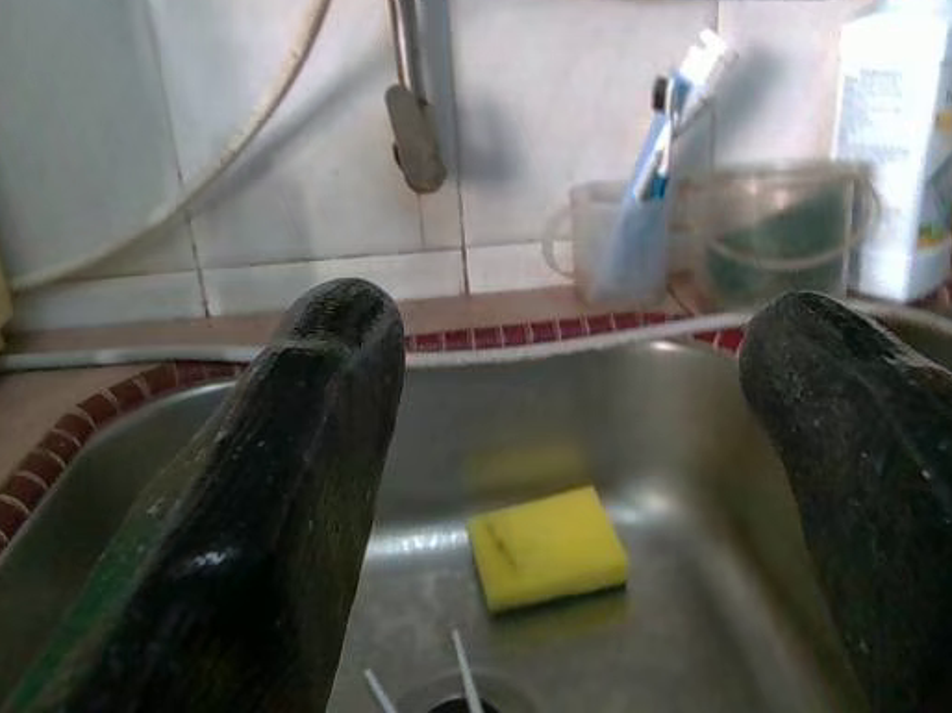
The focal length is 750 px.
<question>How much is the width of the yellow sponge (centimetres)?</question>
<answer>9.5</answer>
